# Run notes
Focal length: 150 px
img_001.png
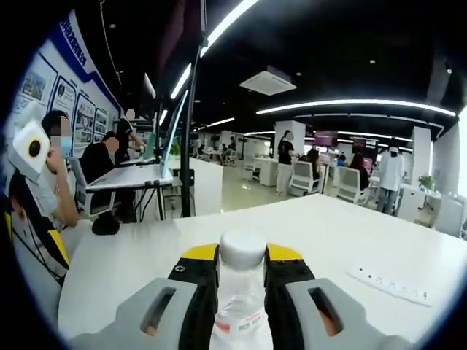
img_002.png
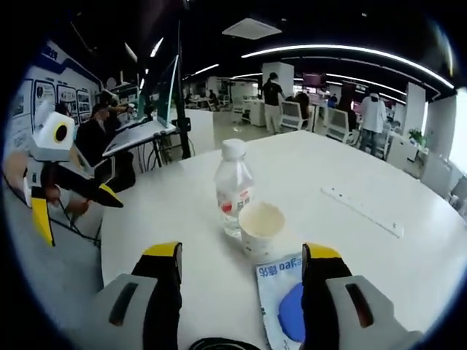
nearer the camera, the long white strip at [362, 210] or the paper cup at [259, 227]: paper cup
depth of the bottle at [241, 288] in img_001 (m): 0.224
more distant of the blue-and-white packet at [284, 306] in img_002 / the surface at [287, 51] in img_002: surface at [287, 51] in img_002
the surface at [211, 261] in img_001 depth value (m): 0.081
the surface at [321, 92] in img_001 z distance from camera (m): 3.017
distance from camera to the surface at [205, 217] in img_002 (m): 0.325
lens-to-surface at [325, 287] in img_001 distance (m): 0.048
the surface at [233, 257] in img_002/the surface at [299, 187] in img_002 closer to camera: surface at [233, 257] in img_002
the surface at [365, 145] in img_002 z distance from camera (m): 1.944
